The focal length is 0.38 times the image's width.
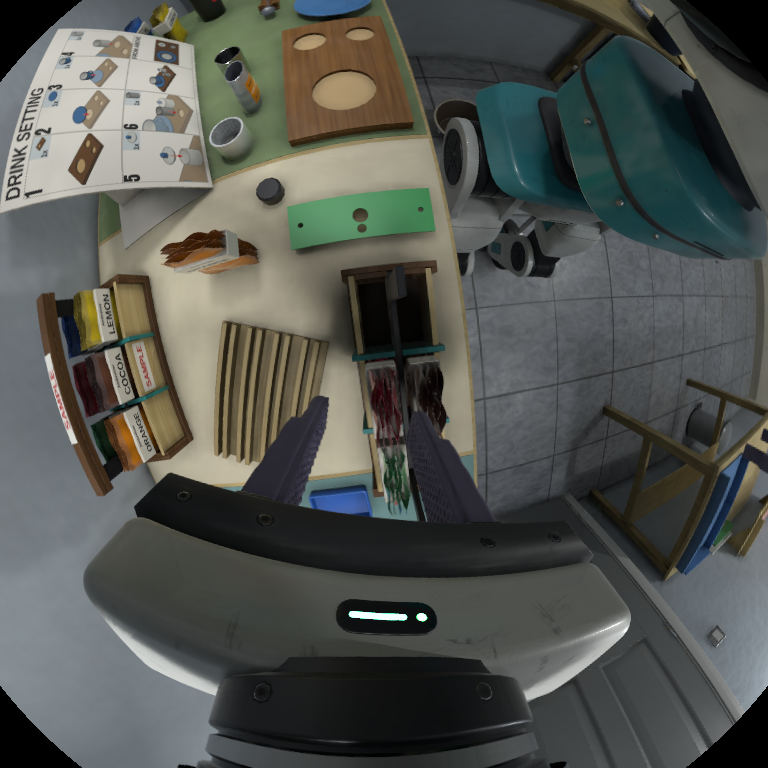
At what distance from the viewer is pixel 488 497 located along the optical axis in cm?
140.3

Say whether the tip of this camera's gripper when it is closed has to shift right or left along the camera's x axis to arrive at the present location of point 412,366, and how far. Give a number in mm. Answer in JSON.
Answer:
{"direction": "right", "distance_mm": 38}

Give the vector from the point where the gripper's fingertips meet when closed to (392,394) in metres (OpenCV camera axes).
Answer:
(0.018, -0.016, 0.056)

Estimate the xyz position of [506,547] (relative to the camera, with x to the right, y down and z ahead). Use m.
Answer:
(0.033, 0.044, 0.067)

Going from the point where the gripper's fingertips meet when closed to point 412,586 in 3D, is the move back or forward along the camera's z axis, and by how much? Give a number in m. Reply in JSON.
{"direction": "back", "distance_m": 0.155}

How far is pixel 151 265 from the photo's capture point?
330mm

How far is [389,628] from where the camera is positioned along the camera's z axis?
40mm

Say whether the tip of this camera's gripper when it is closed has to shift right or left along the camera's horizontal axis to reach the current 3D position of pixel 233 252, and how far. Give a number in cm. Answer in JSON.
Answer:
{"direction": "left", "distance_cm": 15.0}

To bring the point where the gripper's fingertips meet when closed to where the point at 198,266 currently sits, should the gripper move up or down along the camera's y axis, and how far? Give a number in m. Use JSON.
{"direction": "up", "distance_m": 0.155}

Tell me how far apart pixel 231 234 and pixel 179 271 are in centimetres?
7.3

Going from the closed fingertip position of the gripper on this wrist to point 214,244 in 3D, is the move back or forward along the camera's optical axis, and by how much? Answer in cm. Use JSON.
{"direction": "forward", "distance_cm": 2.8}

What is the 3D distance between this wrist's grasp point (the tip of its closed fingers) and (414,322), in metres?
0.190

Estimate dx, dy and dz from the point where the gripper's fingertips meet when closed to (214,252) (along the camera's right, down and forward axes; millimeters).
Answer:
(-161, -158, 37)

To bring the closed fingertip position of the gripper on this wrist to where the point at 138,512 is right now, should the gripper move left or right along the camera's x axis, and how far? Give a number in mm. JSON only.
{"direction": "left", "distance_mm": 51}

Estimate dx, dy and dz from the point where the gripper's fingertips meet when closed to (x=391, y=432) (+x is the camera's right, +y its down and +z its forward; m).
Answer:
(0.018, 0.023, 0.086)

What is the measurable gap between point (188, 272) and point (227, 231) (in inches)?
2.94

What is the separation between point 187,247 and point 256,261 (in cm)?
11.8

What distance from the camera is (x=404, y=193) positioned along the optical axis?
0.313 m

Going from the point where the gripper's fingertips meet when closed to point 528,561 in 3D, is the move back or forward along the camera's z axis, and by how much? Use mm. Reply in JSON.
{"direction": "back", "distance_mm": 145}

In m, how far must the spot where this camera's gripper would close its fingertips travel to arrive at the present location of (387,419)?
0.069
